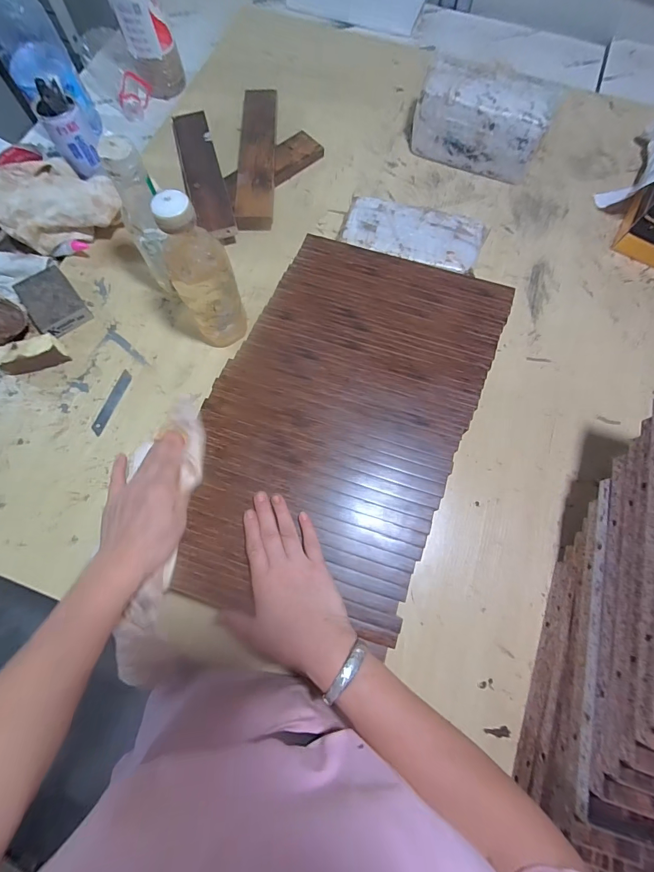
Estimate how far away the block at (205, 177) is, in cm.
61.6
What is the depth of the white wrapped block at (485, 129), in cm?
62.4
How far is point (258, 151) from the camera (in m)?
0.619
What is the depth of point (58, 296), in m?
0.531
